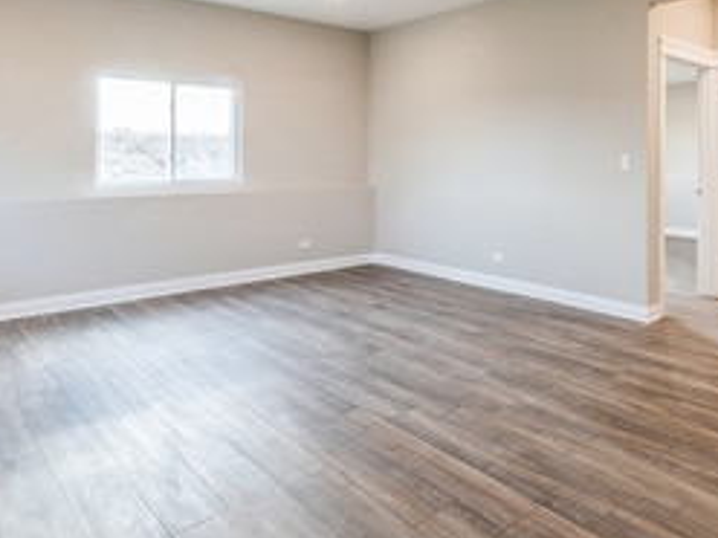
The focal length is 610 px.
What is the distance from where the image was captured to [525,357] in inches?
152

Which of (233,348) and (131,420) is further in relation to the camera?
(233,348)

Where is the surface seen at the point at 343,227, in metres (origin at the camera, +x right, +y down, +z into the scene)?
(-0.06, -0.52, 7.14)

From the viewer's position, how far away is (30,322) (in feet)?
18.3

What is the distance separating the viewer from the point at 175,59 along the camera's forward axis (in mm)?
6080

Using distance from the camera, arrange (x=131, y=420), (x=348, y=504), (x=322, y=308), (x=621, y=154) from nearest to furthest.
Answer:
(x=348, y=504), (x=131, y=420), (x=621, y=154), (x=322, y=308)

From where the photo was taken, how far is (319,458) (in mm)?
2917

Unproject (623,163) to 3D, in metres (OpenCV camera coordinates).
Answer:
(2.04, -0.80, 4.30)

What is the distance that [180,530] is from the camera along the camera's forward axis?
2.53 meters

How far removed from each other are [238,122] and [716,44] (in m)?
4.67

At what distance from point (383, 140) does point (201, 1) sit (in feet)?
7.34

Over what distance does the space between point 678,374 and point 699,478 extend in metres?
1.14

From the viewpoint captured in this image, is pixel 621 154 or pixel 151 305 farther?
pixel 151 305

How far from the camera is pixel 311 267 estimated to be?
22.9 ft

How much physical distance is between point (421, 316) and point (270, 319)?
1.15 meters

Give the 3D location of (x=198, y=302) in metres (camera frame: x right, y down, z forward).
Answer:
(-1.21, 0.20, 5.94)

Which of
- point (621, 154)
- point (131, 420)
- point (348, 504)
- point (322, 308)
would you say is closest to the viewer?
point (348, 504)

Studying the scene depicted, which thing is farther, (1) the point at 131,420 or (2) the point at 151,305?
(2) the point at 151,305

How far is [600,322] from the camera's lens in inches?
175

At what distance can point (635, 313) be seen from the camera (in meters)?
4.40

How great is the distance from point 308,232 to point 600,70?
143 inches

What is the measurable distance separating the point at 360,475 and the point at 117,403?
161cm

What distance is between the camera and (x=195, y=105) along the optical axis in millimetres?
6377
